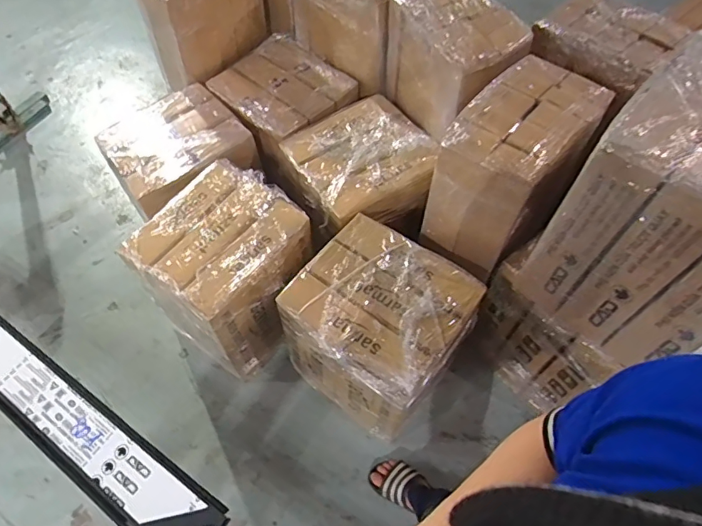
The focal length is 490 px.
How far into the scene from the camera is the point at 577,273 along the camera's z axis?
1070mm

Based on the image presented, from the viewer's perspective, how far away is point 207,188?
1432 mm

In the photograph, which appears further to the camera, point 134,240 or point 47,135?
point 47,135

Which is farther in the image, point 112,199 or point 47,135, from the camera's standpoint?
point 47,135

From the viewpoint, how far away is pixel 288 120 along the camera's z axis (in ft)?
5.257

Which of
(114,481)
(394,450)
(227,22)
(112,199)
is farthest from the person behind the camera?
(112,199)

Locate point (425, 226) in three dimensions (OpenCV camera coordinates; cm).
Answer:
(20.3, -10.1, 136.8)

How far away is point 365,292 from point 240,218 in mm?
418

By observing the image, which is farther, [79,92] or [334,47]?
[79,92]

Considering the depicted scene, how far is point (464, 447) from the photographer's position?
151.2 cm

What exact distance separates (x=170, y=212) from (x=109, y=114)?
129.5cm

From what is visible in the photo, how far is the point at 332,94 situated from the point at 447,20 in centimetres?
46.2

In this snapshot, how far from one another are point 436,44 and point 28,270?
1.692 m

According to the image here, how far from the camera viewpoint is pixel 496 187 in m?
1.115

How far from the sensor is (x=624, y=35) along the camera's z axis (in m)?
1.324

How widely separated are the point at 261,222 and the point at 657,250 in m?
0.891

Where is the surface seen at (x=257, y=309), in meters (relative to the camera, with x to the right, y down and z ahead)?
(-0.271, 0.135, 1.393)

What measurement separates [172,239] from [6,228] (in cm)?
112.7

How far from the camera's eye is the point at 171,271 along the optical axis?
1.251 metres

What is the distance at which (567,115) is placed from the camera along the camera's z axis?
115.7cm

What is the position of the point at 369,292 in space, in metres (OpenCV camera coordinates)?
(0.045, 0.074, 1.242)

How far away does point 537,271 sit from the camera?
115.7cm

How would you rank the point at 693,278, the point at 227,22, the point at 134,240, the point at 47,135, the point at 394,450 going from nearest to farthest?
the point at 693,278
the point at 134,240
the point at 394,450
the point at 227,22
the point at 47,135
